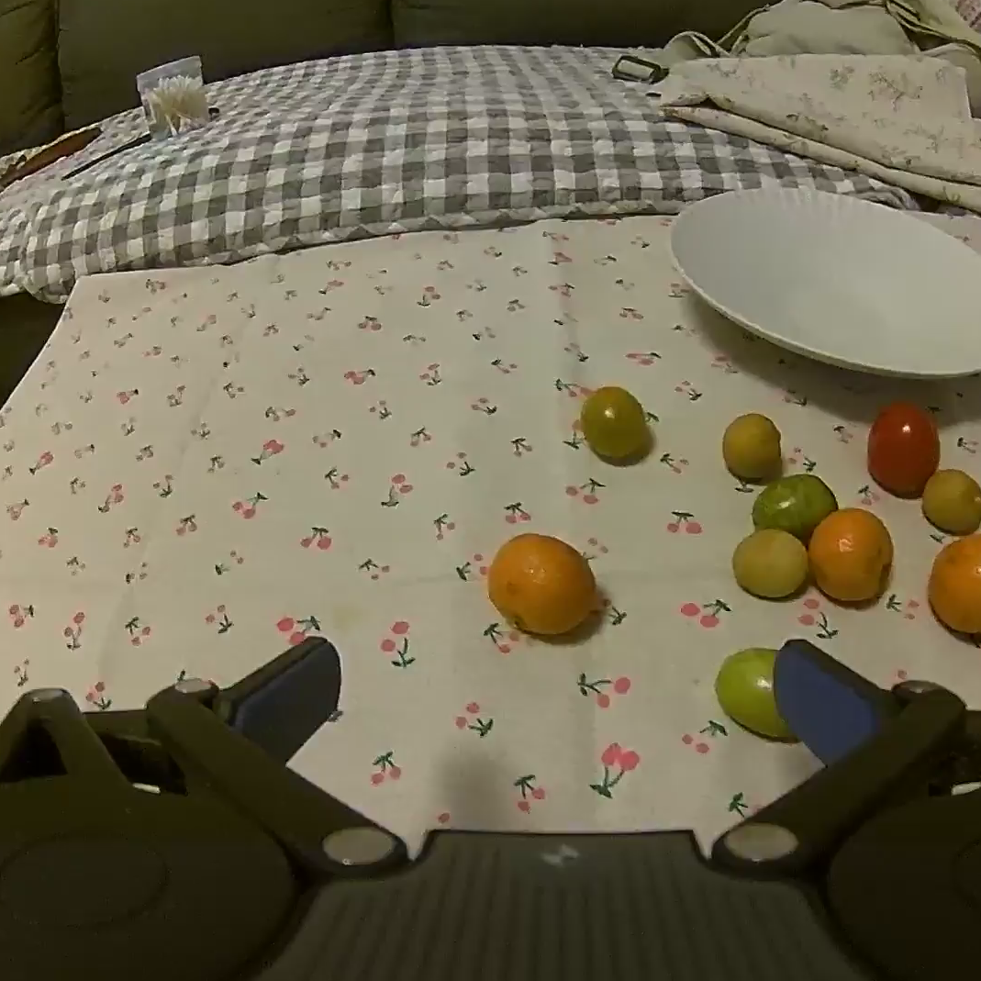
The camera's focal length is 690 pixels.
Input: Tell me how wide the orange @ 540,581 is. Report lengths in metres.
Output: 0.04 m.
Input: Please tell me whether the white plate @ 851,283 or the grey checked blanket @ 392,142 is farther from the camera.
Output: The grey checked blanket.
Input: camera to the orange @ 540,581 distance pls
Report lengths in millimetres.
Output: 221 mm.
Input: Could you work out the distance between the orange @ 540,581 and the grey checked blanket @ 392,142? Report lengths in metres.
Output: 0.39 m.
